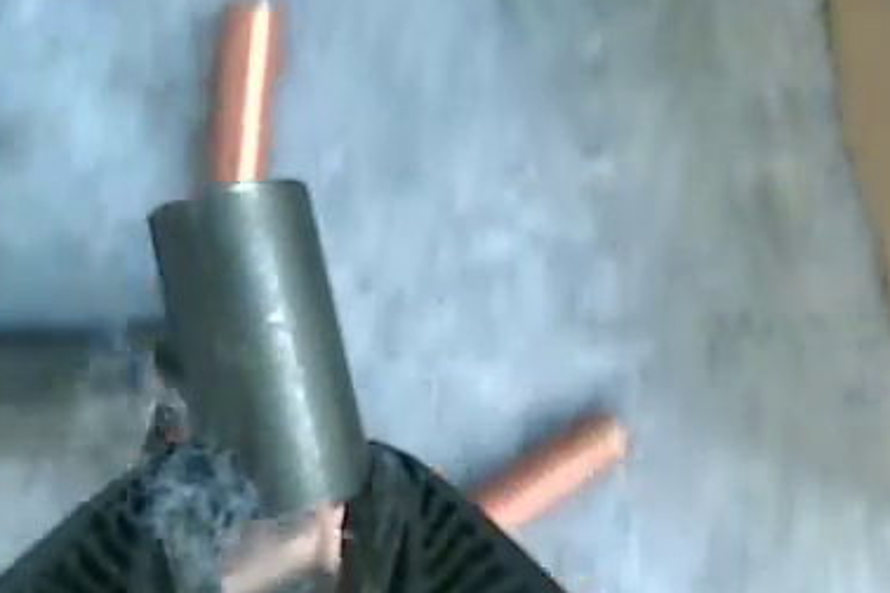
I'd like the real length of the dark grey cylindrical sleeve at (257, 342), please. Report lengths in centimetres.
3.1 cm
